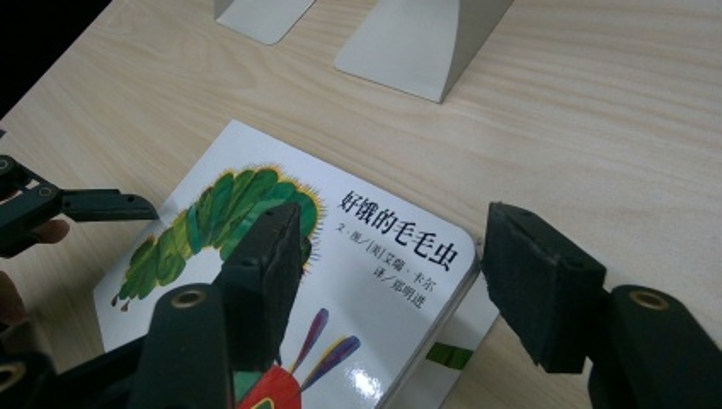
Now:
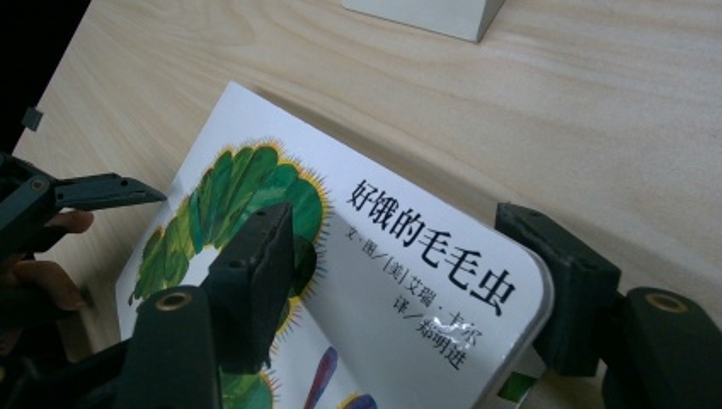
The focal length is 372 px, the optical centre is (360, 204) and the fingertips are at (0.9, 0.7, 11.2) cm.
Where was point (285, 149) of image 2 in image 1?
[284, 170]
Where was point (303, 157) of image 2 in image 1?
[301, 176]
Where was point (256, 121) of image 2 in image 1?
[257, 150]
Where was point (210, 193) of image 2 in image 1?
[210, 206]
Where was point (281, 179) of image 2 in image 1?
[281, 193]
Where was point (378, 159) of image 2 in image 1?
[363, 177]
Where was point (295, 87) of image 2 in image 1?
[292, 125]
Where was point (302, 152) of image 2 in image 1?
[299, 173]
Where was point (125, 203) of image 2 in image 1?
[124, 217]
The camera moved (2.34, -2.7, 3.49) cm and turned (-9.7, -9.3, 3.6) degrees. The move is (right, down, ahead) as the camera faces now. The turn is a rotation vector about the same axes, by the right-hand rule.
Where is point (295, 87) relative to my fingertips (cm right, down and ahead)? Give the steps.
Match in image 1: (292, 125)
Lens distortion: small
Without the rotation = (292, 125) rotated by (9.7, 9.3, -3.6) degrees = (344, 61)
Disparity in x = 344 − 295 = 49 px
Pixels from centre = 344 − 360 = -16 px
Depth = (focal length × move right − pixels from centre × move ahead) / disparity = (372 × 2.34 − (-16) × 3.49) / 49 = (870.48 − (-55.84)) / 49 = 926.32 / 49 = 18.9 cm
Right of the camera = (x − centre x) × depth / focal length = (295 − 360) × 18.9 / 372 = -3.3 cm
Down from the camera = (y − centre y) × depth / focal length = (87 − 204) × 18.9 / 372 = -5.9 cm
From the fingertips = (right, down, depth) − fingertips = (-3.3, -5.9, 18.9) − (0.9, 0.7, 11.2) = (-4.2, -6.6, 7.7) cm
Would the fingertips close on that exact spot? no
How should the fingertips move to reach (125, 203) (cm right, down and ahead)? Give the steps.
Match in image 1: (124, 217)
Lens distortion: small
Without the rotation = (124, 217) rotated by (9.7, 9.3, -3.6) degrees = (200, 167)
Disparity in x = 200 − 125 = 75 px
Pixels from centre = 200 − 360 = -160 px
Depth = (focal length × move right − pixels from centre × move ahead) / disparity = (372 × 2.34 − (-160) × 3.49) / 75 = (870.48 − (-558.4)) / 75 = 1428.88 / 75 = 19.1 cm
Right of the camera = (x − centre x) × depth / focal length = (125 − 360) × 19.1 / 372 = -12.1 cm
Down from the camera = (y − centre y) × depth / focal length = (203 − 204) × 19.1 / 372 = -0.1 cm
From the fingertips = (right, down, depth) − fingertips = (-12.1, -0.1, 19.1) − (0.9, 0.7, 11.2) = (-13.0, -0.8, 7.9) cm
Would the fingertips close on that exact spot? no
